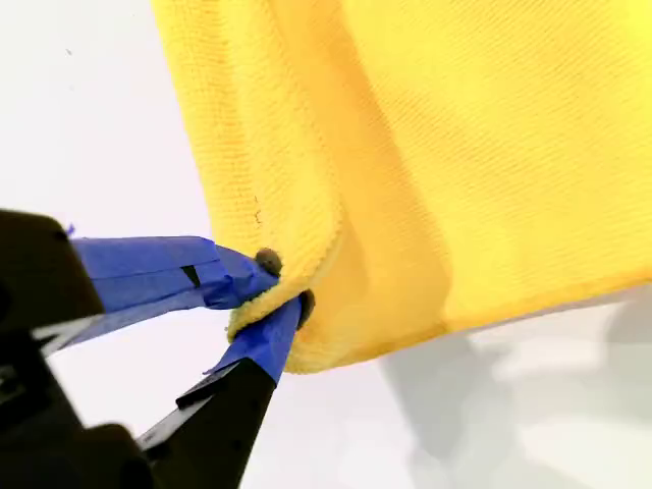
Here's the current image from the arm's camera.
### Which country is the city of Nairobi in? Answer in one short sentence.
Nairobi is in Kenya.

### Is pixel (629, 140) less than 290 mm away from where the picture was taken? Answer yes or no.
Yes

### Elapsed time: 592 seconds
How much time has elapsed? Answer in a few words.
592 seconds

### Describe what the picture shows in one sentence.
A gripper with blue-wrapped fingers is pinching the corner of a yellow cloth lying on a white surface.

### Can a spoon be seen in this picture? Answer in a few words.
No, there's no spoon.

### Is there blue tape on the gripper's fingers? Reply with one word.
Yes

